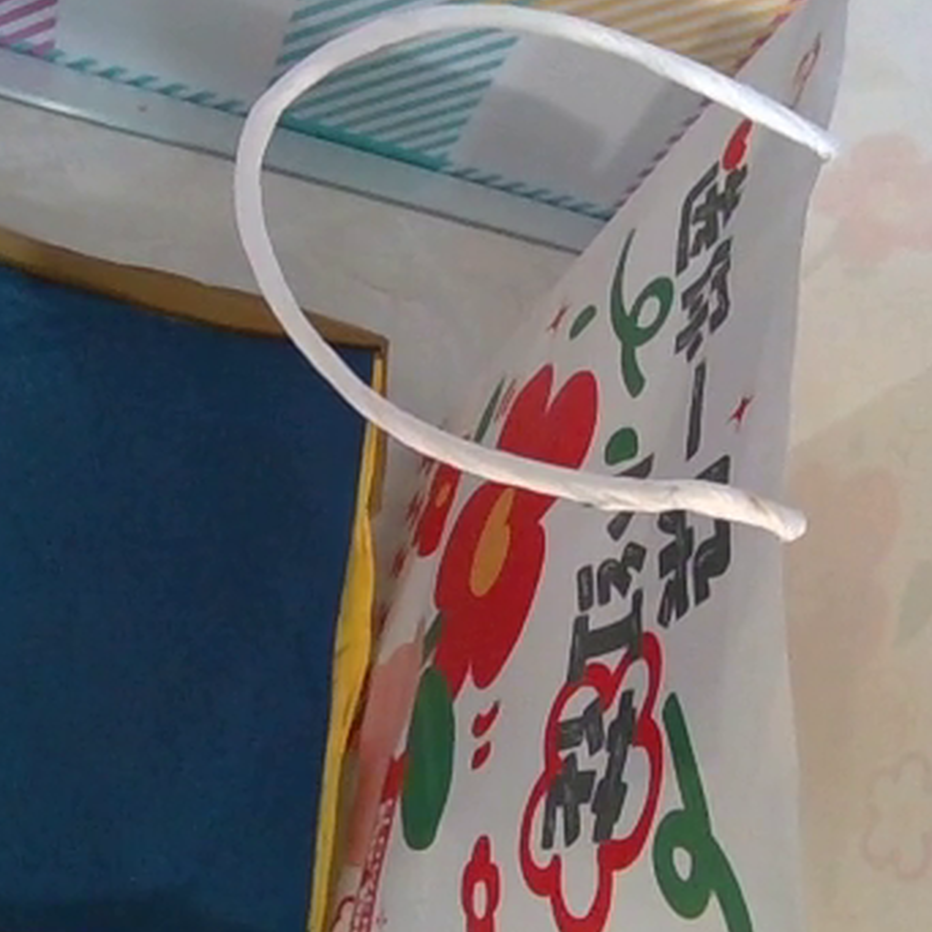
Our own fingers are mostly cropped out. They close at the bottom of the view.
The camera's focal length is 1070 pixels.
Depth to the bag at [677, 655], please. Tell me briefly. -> The depth is 16.5 centimeters.
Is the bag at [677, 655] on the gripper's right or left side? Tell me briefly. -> For the bag at [677, 655], it's right.
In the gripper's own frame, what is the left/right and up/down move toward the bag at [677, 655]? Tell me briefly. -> Go 3.6 centimeters right and 2.3 centimeters down.
